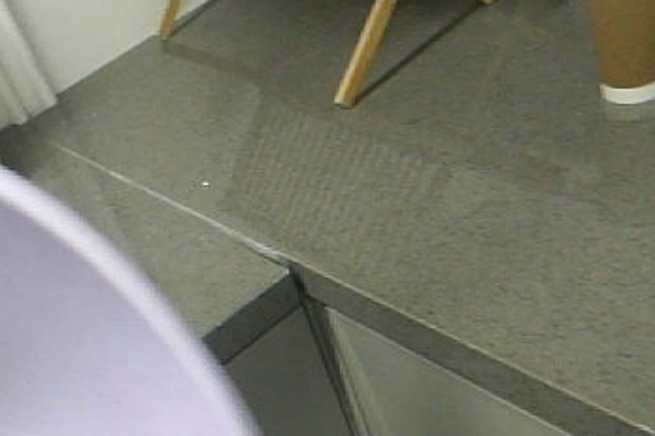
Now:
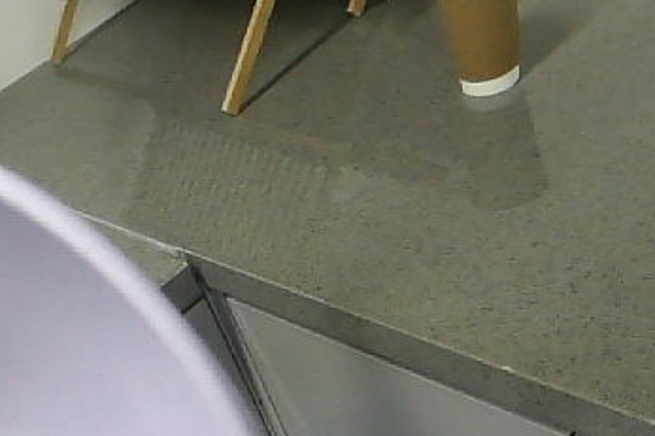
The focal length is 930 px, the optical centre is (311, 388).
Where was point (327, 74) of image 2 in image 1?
[451, 68]
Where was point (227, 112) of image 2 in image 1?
[340, 104]
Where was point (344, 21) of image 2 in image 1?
[473, 9]
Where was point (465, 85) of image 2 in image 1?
[607, 91]
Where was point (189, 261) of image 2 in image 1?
[291, 268]
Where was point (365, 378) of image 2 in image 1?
[473, 411]
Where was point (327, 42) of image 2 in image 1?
[453, 31]
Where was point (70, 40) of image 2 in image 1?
[180, 13]
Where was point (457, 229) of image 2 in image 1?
[592, 257]
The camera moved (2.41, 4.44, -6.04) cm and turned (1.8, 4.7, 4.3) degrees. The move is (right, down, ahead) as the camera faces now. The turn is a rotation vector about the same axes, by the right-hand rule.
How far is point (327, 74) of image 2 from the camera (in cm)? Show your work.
Same point in image 1: (451, 68)
Lens distortion: small
Without the rotation = (451, 68) rotated by (-1.8, -4.7, -4.3) degrees = (350, 96)
Disparity in x = 350 - 327 = 23 px
Pixels from centre = 350 - 311 = 39 px
Depth = (focal length * move right - pixels from centre * move ahead) / disparity = (930 * 2.41 - 39 * (-6.04)) / 23 = (2241.3 - (-235.56)) / 23 = 2476.86 / 23 = 107.7 cm
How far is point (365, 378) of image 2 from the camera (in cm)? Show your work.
Same point in image 1: (473, 411)
Lens distortion: small
Without the rotation = (473, 411) rotated by (-1.8, -4.7, -4.3) degrees = (398, 431)
Disparity in y = 431 - 378 = 53 px
Pixels from centre = 431 - 388 = 43 px
Depth = (focal length * move down - pixels from centre * move ahead) / disparity = (930 * 4.44 - 43 * (-6.04)) / 53 = (4129.2 - (-259.72)) / 53 = 4388.92 / 53 = 82.8 cm
